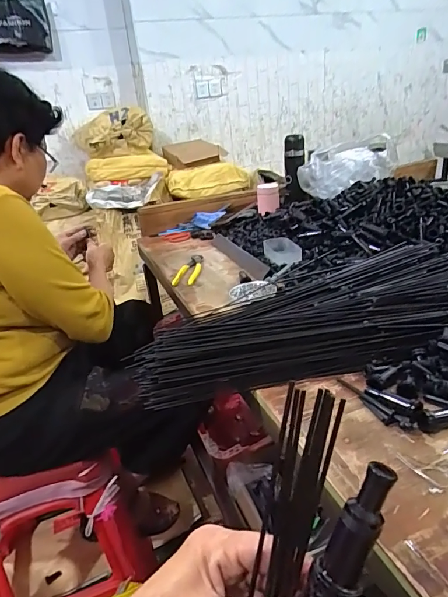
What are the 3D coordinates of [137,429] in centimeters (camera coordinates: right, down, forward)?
(-17.5, 26.5, 84.0)

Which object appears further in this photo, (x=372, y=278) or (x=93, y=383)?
(x=93, y=383)

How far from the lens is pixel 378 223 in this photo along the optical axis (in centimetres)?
90.1

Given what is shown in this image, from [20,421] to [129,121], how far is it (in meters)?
1.751

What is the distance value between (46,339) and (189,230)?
0.566 m

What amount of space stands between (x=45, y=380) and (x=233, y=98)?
2254 mm

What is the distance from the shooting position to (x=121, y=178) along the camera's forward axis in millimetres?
2183

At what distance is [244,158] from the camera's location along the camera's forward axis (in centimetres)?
263.0

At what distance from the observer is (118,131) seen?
82.94 inches

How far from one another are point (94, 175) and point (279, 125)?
48.66 inches

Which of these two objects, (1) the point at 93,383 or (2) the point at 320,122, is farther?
(2) the point at 320,122

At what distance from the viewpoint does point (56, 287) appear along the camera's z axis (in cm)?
73.5

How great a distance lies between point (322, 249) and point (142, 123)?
1.546 m

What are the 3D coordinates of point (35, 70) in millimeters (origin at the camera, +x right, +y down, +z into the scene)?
(-1052, -1277, 2319)

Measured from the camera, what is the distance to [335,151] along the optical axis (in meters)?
1.134

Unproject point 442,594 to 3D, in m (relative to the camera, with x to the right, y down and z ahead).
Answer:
(0.161, 0.218, 0.305)

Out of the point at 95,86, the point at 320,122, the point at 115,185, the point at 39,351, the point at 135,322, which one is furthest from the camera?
the point at 320,122

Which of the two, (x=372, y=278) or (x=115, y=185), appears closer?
(x=372, y=278)

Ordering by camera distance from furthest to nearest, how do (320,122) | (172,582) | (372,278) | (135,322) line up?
(320,122), (135,322), (372,278), (172,582)

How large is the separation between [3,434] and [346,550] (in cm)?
70.4

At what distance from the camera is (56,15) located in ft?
7.530

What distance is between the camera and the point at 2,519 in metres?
0.794

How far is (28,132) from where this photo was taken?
0.771m
